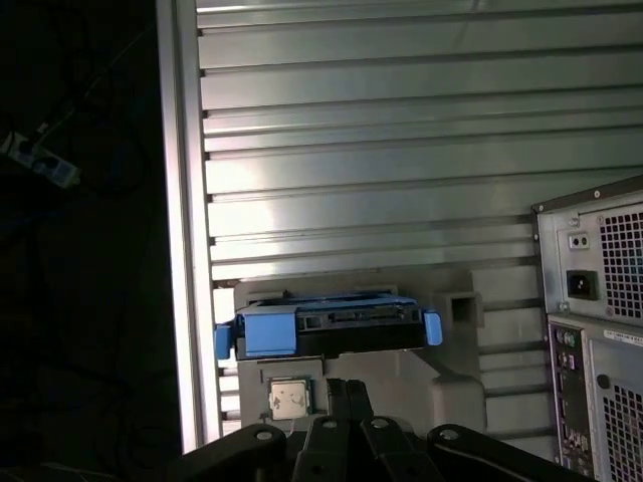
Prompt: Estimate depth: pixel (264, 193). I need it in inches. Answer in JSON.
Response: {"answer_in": 14.5}

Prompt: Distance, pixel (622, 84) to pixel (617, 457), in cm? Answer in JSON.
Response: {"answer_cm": 33.4}

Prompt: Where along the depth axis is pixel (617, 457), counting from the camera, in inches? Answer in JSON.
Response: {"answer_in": 11.2}

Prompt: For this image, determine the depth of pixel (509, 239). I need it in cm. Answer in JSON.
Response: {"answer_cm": 37.2}

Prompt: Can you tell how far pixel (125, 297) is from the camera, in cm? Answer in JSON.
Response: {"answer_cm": 116.8}

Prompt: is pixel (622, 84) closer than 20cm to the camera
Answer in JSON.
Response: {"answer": false}

